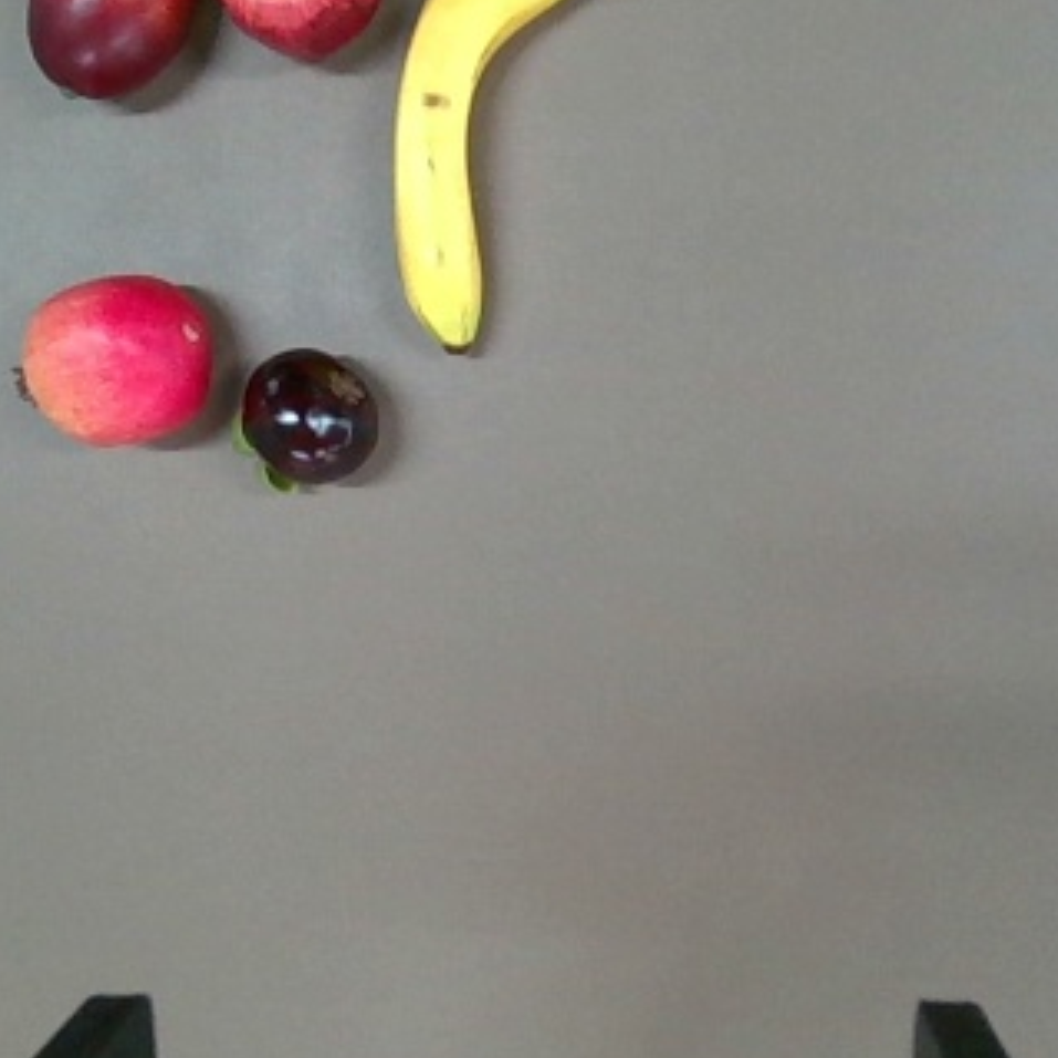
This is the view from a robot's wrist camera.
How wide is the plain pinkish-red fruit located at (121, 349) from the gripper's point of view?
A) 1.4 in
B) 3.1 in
B) 3.1 in
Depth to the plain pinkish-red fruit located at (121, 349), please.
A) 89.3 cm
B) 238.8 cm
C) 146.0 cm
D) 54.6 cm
D) 54.6 cm
